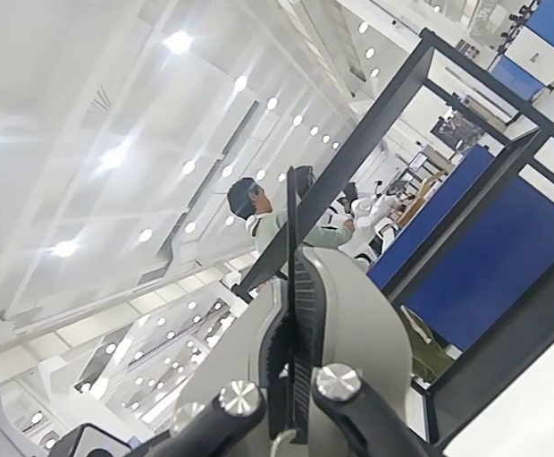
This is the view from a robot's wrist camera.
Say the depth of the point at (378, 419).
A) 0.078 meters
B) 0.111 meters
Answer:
A
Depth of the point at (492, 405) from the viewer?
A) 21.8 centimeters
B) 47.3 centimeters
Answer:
B
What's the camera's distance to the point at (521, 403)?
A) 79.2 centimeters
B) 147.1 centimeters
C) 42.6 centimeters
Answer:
C
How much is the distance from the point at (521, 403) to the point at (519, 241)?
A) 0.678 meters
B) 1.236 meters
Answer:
B
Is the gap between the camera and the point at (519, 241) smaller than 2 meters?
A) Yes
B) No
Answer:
A
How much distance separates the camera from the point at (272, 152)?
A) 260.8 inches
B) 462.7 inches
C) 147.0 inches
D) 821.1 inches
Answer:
A
